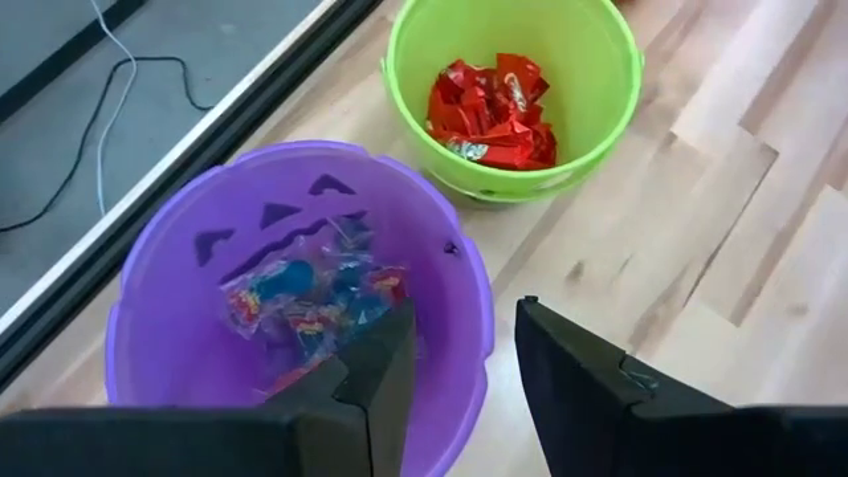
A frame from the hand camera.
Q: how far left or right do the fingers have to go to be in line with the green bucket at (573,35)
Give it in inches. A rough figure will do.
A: right by 3 inches
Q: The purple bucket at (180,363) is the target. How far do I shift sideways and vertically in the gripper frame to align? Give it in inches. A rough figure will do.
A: left by 6 inches / down by 3 inches
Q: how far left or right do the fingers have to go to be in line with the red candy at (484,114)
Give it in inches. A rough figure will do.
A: right by 1 inch
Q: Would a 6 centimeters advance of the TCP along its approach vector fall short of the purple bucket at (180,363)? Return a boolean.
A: true
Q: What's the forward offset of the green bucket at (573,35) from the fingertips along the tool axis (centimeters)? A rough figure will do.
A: 22 centimeters
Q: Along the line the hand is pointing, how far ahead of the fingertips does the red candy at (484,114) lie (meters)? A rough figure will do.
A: 0.22 meters
